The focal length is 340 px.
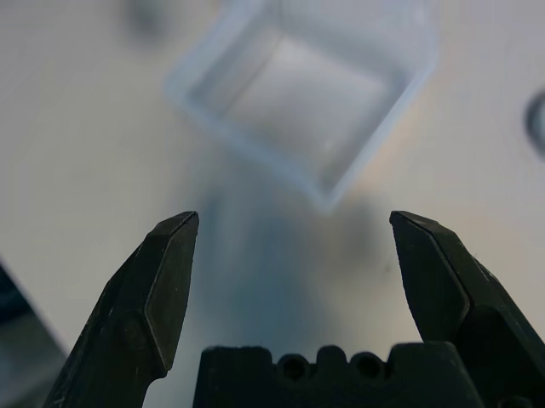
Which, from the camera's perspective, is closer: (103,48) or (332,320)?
(332,320)

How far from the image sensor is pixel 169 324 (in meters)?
0.09

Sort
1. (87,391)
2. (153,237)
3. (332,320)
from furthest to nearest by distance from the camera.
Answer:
(332,320), (153,237), (87,391)

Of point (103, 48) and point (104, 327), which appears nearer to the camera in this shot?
point (104, 327)

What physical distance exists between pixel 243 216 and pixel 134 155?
7.7 cm

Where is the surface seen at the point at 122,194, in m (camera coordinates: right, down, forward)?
(-0.079, -0.005, 0.181)

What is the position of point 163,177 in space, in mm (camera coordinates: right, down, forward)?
(-56, -14, 179)

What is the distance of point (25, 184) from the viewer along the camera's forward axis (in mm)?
200

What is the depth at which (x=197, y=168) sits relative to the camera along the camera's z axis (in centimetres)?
17.6

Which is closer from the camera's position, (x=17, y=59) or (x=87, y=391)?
(x=87, y=391)

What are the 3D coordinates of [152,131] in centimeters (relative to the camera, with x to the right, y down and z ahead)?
(-6.7, -4.2, 19.2)

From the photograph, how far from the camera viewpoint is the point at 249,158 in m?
0.17

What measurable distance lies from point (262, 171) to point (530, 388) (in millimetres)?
125

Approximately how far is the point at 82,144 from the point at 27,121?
2.10 inches

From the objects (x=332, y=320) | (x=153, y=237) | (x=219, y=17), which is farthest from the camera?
(x=219, y=17)

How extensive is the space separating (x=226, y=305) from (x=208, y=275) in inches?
0.64

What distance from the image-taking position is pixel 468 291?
0.258 feet

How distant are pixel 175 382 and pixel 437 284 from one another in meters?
0.11

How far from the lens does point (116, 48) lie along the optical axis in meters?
0.22

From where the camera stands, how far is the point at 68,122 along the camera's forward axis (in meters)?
0.21

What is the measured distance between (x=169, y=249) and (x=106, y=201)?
10.8cm

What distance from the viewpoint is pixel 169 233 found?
0.325 feet

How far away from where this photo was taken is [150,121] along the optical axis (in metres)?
0.19
